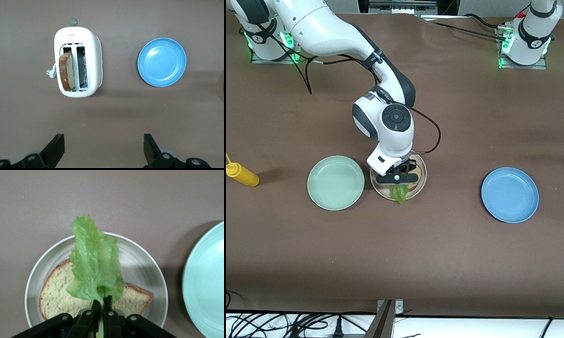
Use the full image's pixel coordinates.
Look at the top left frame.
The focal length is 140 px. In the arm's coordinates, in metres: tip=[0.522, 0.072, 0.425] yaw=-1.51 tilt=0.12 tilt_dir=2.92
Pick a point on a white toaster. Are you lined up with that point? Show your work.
White toaster: at (92, 56)
Spot straight below the gripper: (114, 79)
Gap right in the picture ≈ -0.062 m
Gap up in the picture ≈ 0.098 m
Picture right, in the arm's axes = (cos(yaw), sin(yaw)) = (cos(-1.51), sin(-1.51)) = (0.061, -0.998)
Picture up, in the arm's axes = (-sin(yaw), cos(yaw)) = (0.998, 0.061)
Move = gap right × picture right + gap up × picture up = -0.062 × (0.061, -0.998) + 0.098 × (0.998, 0.061) = (0.094, 0.068) m
Goal = tip + move = (0.522, 0.072) + (0.094, 0.068) = (0.616, 0.140) m
Length of the move = √(0.094² + 0.068²) = 0.116 m
Lined up (within 0.02 m)? 0.116 ≥ 0.02, so no
